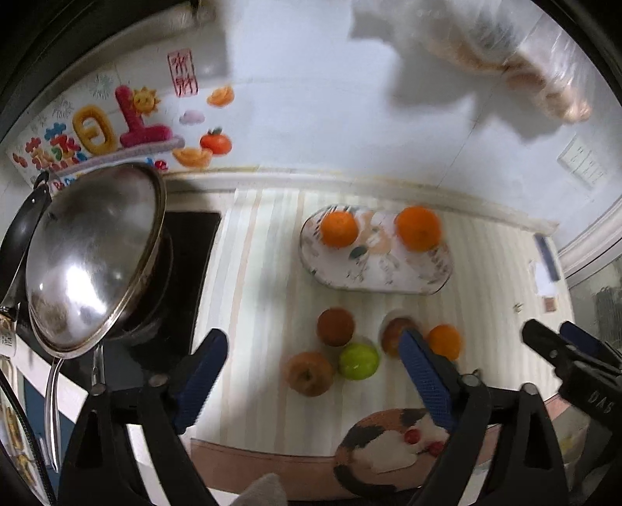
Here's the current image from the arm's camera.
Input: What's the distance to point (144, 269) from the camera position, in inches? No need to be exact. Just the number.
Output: 9
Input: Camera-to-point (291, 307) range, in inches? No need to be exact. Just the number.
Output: 14
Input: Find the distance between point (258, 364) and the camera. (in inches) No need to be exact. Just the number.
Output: 13
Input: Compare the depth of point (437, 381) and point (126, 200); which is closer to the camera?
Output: point (437, 381)
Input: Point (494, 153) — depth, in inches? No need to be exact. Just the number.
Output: 13
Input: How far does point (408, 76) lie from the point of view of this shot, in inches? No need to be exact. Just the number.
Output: 9
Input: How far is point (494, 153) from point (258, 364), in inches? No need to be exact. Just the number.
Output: 22
